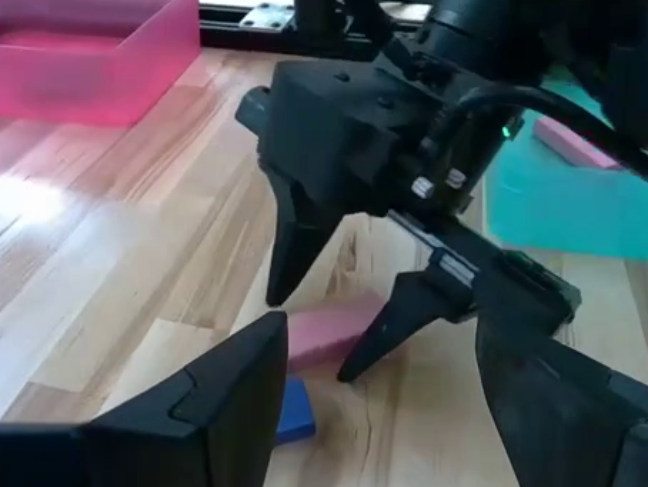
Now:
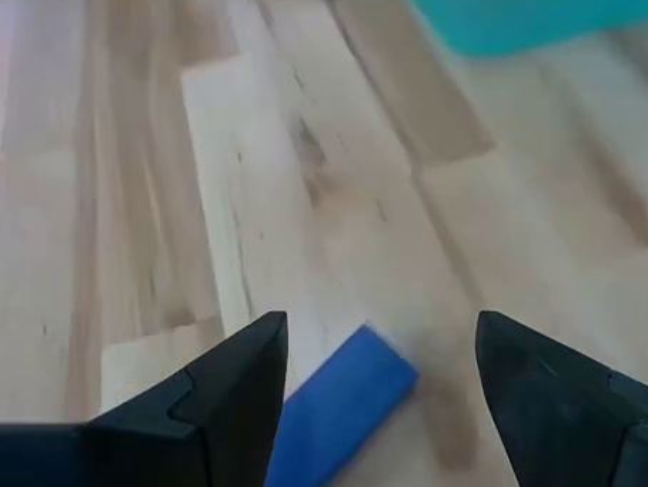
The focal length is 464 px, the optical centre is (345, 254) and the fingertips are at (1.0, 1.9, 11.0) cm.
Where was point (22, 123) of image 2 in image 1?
[195, 174]
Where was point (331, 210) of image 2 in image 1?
[336, 300]
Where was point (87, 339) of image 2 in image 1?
[152, 309]
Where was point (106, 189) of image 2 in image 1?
[216, 229]
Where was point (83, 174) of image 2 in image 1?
[209, 215]
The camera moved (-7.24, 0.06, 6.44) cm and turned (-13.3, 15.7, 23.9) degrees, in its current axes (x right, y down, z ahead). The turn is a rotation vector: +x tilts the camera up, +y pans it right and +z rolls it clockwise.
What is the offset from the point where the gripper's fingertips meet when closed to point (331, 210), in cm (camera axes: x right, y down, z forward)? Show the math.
Same point in image 1: (336, 300)
Lens distortion: small
Without the rotation = (336, 300) rotated by (13.3, -15.7, -23.9) degrees = (206, 221)
Shift in x = 206 − 331 = -125 px
Pixels from centre = 206 − 345 = -139 px
Depth = (focal length × move right − pixels from centre × move ahead) / shift = (464 × (-7.24) − (-139) × 6.44) / (-125) = (-3359.36 − (-895.16)) / (-125) = -2464.2 / (-125) = 19.7 cm
Right of the camera = (x − centre x) × depth / focal length = (331 − 345) × 19.7 / 464 = -0.6 cm
Down from the camera = (y − centre y) × depth / focal length = (210 − 254) × 19.7 / 464 = -1.9 cm
Offset = (right, down, depth) − fingertips = (-0.6, -1.9, 19.7) − (1.0, 1.9, 11.0) = (-1.6, -3.8, 8.7) cm
If I closed now, would that point be between the fingertips? no
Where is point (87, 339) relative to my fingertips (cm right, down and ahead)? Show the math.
Same point in image 1: (152, 309)
Lens distortion: small
Without the rotation = (152, 309) rotated by (13.3, -15.7, -23.9) degrees = (13, 316)
Shift in x = 13 − 87 = -74 px
Pixels from centre = 13 − 345 = -332 px
Depth = (focal length × move right − pixels from centre × move ahead) / shift = (464 × (-7.24) − (-332) × 6.44) / (-74) = (-3359.36 − (-2138.08)) / (-74) = -1221.28 / (-74) = 16.5 cm
Right of the camera = (x − centre x) × depth / focal length = (87 − 345) × 16.5 / 464 = -9.2 cm
Down from the camera = (y − centre y) × depth / focal length = (339 − 254) × 16.5 / 464 = 3.0 cm
Offset = (right, down, depth) − fingertips = (-9.2, 3.0, 16.5) − (1.0, 1.9, 11.0) = (-10.2, 1.1, 5.5) cm
If I closed now, would that point be between the fingertips? no
